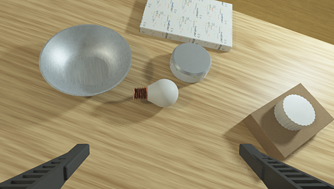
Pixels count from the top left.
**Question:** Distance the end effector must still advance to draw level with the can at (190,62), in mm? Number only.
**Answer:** 293

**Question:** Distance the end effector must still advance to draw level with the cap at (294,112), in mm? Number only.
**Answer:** 226

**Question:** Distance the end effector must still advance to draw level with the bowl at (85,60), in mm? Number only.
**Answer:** 299

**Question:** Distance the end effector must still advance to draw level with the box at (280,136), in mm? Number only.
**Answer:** 227

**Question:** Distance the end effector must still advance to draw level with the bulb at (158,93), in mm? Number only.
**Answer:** 230

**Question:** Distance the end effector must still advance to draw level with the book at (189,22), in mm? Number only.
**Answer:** 383

